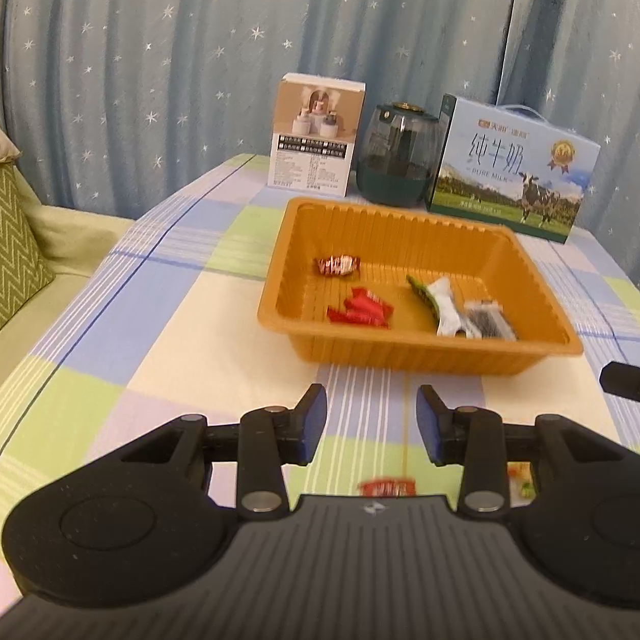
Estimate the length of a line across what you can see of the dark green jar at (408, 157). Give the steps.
Actual span ≈ 12.6 cm
Edges: (361, 146), (436, 164)
Apparent span = √((436 - 361)² + (164 - 146)²) = 77 px
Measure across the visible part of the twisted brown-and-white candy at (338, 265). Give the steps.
Actual span ≈ 4.6 cm
Edges: (317, 265), (359, 265)
Apparent span = 359 - 317 = 42 px
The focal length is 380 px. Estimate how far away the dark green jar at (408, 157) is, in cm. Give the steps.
Depth = focal length · actual span / apparent span = 380 · 12.6 / 77 = 62.2 cm
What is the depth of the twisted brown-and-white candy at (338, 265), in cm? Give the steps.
Depth = focal length · actual span / apparent span = 380 · 4.6 / 42 = 41.6 cm
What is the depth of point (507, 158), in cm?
57.4
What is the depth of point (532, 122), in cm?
53.5
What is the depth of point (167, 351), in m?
0.294
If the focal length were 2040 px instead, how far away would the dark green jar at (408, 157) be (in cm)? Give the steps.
Depth = focal length · actual span / apparent span = 2040 · 12.6 / 77 = 333.8 cm
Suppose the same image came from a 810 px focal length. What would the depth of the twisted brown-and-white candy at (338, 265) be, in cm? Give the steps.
Depth = focal length · actual span / apparent span = 810 · 4.6 / 42 = 88.7 cm
